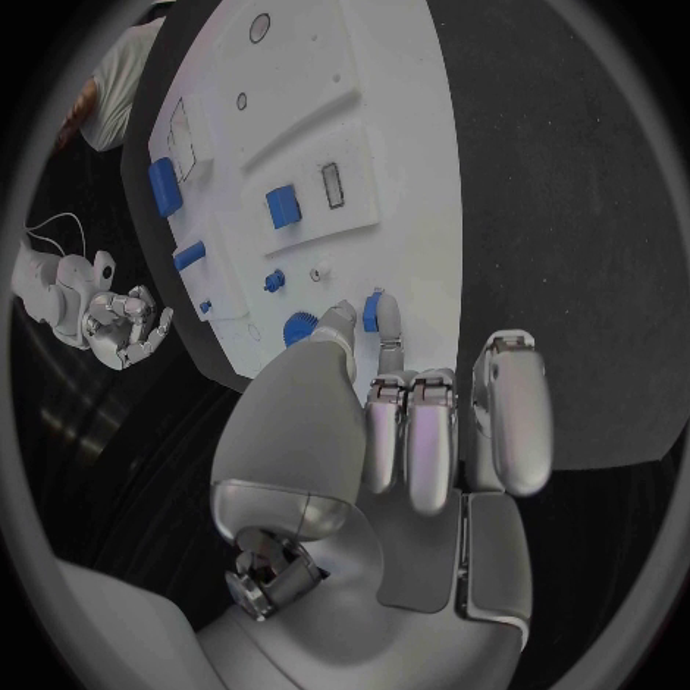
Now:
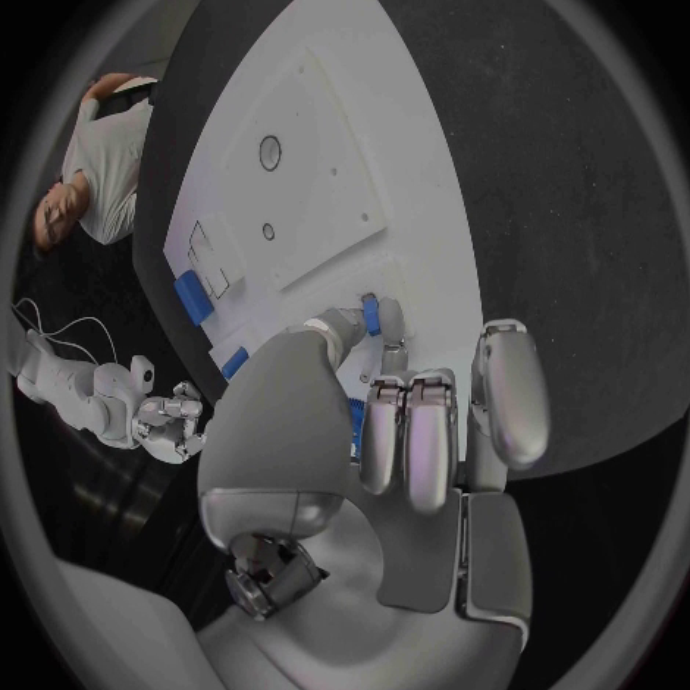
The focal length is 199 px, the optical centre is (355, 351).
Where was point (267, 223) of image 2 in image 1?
[243, 93]
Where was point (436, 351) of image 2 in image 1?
[404, 251]
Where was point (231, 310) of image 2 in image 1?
[198, 202]
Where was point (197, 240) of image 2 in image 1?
[177, 120]
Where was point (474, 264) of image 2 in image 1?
[457, 147]
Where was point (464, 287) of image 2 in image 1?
[443, 171]
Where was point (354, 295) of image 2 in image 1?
[315, 165]
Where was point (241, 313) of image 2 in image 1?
[206, 202]
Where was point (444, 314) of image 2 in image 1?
[416, 202]
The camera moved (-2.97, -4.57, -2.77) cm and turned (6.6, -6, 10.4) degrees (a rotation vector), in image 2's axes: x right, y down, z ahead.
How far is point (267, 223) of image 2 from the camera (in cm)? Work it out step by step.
Same point in image 1: (243, 93)
Lens distortion: too large to triangulate
Estimated depth ≈ 14.0 cm
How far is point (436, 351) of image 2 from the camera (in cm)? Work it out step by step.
Same point in image 1: (404, 251)
Lens distortion: too large to triangulate
Estimated depth ≈ 15.5 cm
